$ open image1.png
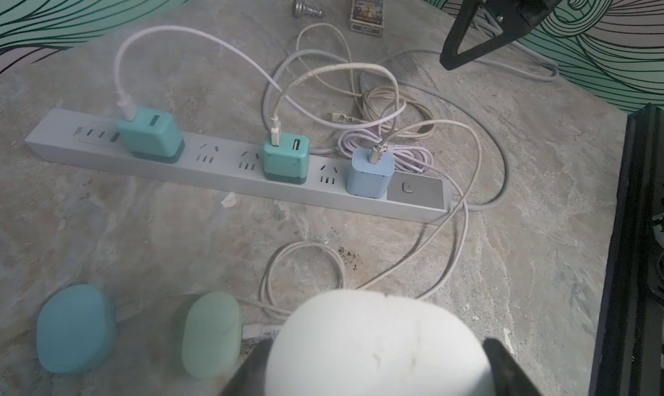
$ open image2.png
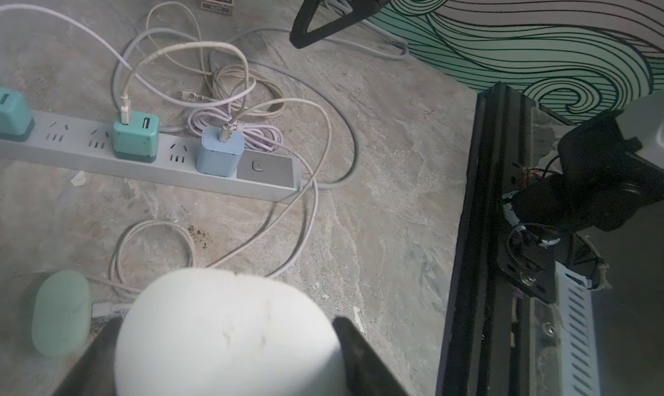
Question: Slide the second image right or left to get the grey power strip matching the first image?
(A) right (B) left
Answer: (A) right

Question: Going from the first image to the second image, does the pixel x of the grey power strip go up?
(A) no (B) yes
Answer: (A) no

